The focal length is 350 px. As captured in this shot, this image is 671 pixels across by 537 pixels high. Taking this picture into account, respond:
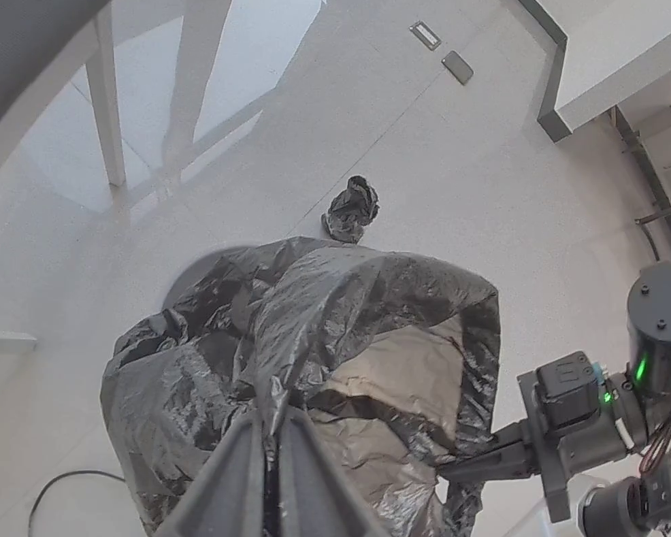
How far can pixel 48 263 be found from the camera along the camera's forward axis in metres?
0.471

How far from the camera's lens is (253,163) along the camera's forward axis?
699 millimetres

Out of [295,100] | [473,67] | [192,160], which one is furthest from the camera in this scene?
[473,67]

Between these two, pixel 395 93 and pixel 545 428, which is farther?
pixel 395 93

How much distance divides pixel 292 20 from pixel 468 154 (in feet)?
2.191

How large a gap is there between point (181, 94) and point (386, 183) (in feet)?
1.730

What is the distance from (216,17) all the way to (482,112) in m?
0.951

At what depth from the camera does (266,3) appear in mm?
822

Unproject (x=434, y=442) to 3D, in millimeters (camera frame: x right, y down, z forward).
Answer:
(73, 123, 242)

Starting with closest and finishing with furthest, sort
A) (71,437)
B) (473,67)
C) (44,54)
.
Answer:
(44,54) → (71,437) → (473,67)

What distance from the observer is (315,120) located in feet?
2.635

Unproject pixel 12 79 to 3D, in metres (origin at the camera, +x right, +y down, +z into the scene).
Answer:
(-0.203, -0.119, 0.144)

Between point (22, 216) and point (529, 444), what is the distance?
742 millimetres

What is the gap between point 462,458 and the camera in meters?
0.237

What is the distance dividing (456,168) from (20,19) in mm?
1053

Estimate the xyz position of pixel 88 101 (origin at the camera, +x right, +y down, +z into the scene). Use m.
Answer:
(-0.491, -0.335, 0.546)

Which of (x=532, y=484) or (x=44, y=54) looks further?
(x=532, y=484)

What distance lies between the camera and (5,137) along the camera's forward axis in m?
0.171

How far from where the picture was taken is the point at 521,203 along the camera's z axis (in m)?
1.149

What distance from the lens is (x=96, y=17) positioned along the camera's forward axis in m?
0.219

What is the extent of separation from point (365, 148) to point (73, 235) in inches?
26.99

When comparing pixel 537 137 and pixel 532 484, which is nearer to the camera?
pixel 532 484

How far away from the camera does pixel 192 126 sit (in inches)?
25.51
